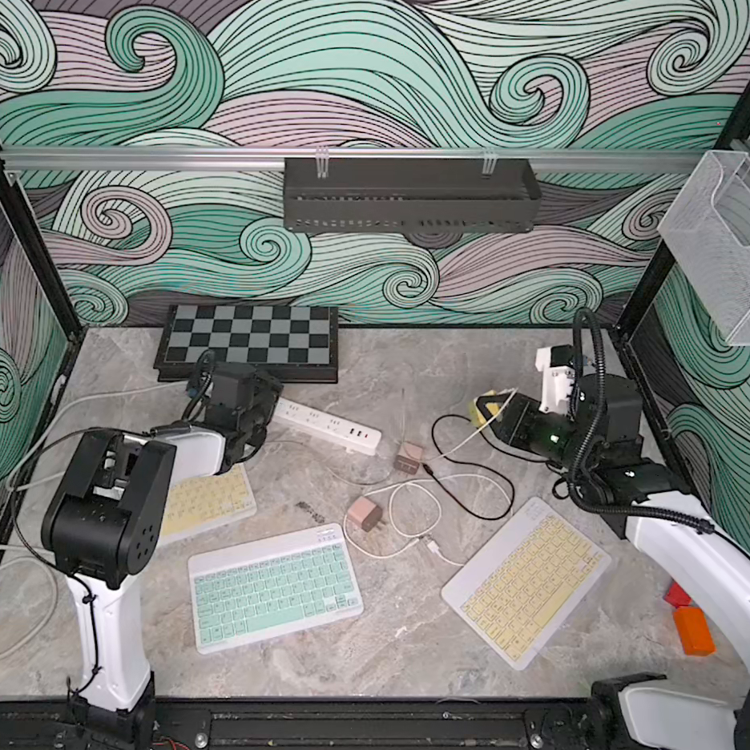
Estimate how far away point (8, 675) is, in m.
0.80
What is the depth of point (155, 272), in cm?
115.3
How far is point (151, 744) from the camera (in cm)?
68.6
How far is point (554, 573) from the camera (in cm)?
89.2
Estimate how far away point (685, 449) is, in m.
1.09
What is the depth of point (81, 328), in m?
1.27
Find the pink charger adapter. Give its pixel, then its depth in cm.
(364, 513), 94.3 cm
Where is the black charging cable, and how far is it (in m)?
(446, 415), 1.086 m
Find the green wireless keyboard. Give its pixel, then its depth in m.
(262, 589), 0.880 m
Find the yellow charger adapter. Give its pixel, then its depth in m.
(477, 420), 0.825 m
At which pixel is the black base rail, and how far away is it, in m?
(233, 735), 0.765 m
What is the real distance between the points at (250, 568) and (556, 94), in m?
0.88
